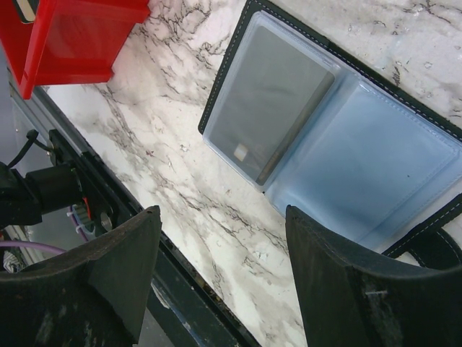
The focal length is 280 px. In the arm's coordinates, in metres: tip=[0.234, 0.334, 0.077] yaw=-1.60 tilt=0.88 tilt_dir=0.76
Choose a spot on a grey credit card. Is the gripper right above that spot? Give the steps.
Grey credit card: at (278, 86)
Going straight down, the gripper lands at: (277, 186)
Offset right in the picture ≈ 0.002 m
Offset up in the picture ≈ 0.064 m
Picture right, in the arm's axes = (cos(yaw), sin(yaw)) = (cos(-1.60), sin(-1.60)) = (-0.029, -1.000)
Picture up, in the arm's axes = (-sin(yaw), cos(yaw)) = (1.000, -0.029)
Move = offset right * picture right + offset up * picture up = 0.002 * (-0.029, -1.000) + 0.064 * (1.000, -0.029) = (0.064, -0.004) m
Goal = tip + move = (0.234, 0.334) + (0.064, -0.004) = (0.298, 0.330) m
Distance to move = sqrt(0.064^2 + (-0.004)^2) = 0.064 m
Lined up (within 0.02 m)? 0.064 >= 0.02, so no
